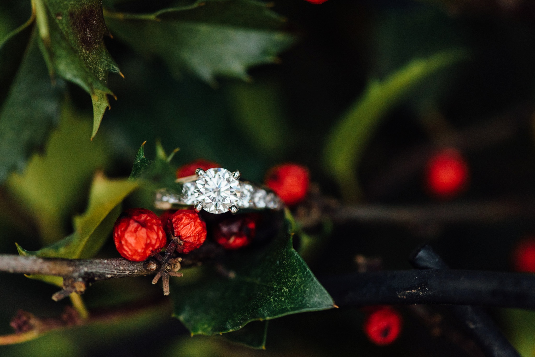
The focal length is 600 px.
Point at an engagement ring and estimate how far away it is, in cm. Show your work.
Position in the image: (218, 193)
Edges: (156, 192), (278, 196)
Span in pixels = √((278 - 156)² + (196 - 192)²) = 122 px
True span ≈ 2.0 cm
Distance from the camera = focal length × true span / span in pixels = 600 × 2.0 / 122 = 9.8 cm
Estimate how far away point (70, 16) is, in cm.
9.3
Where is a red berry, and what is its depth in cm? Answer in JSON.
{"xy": [138, 234], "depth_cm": 8.6}
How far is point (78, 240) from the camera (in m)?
0.087
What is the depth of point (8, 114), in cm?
11.4
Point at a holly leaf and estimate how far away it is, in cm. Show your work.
Position in the image: (251, 291)
Edges: (173, 314), (312, 274)
Span in pixels = √((312 - 173)² + (314 - 274)²) = 145 px
True span ≈ 2.3 cm
Distance from the camera = focal length × true span / span in pixels = 600 × 2.3 / 145 = 9.5 cm
